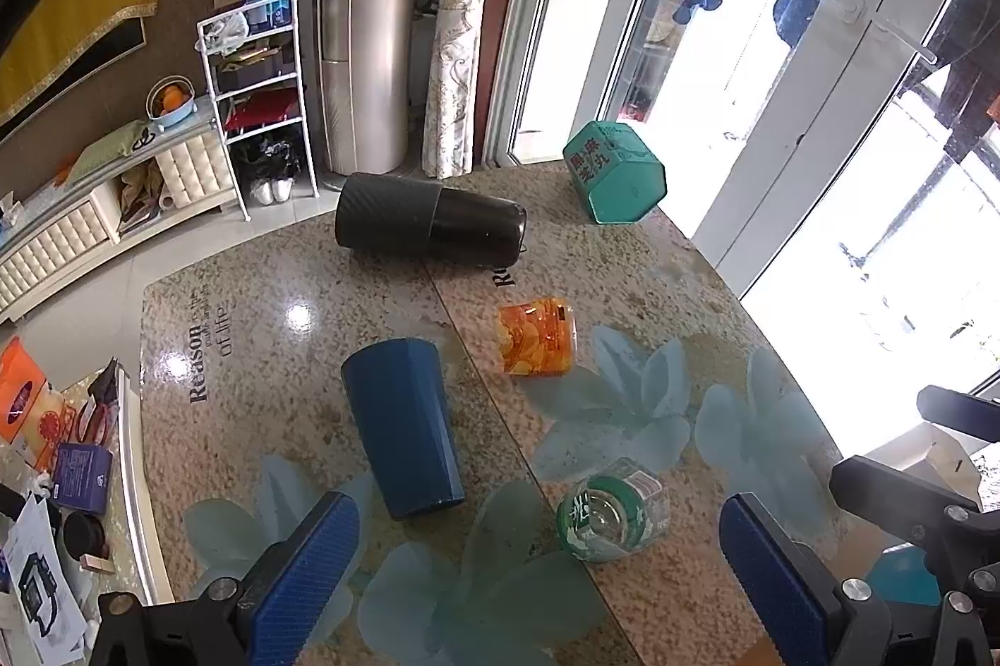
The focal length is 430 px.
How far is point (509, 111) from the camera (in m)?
1.51
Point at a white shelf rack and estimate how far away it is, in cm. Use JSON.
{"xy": [278, 125], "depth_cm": 112.0}
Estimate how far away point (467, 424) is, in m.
0.35
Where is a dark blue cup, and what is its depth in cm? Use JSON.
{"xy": [392, 383], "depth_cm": 27.8}
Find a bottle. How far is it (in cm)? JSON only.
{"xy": [611, 513], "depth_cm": 26.3}
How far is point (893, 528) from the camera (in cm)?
9.2
